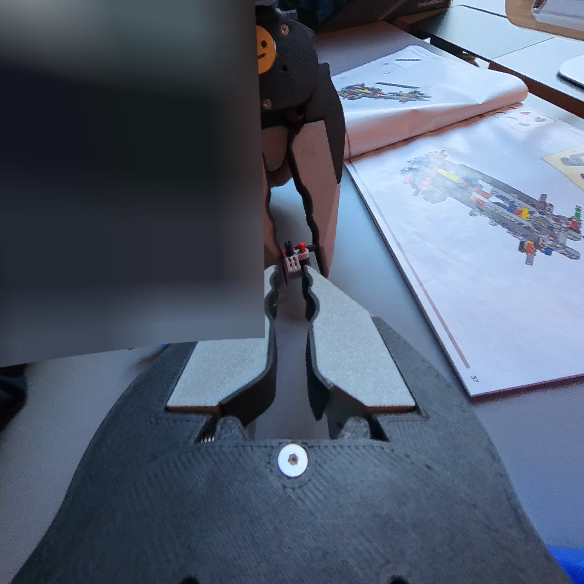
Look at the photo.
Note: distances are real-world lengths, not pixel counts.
Find the distance between point (95, 496) and point (556, 321). Roughly is fine. Tell me briefly.
Around 9 inches.
I'm wondering how far point (560, 317) is from point (448, 421). Roughly is fine. Tell me briefly.
Best guess: 6 inches.
Point (531, 477) is how far from point (385, 391)? Roughly is fine. Tell me briefly.
approx 5 inches
Camera distance of point (95, 496)? Roughly is fine. Answer in a sentence.
The depth is 2 inches.
I want to know how far point (531, 477) is from the camera. Roughly is fine. Answer in a sentence.
Point (531, 477) sits about 5 inches away.
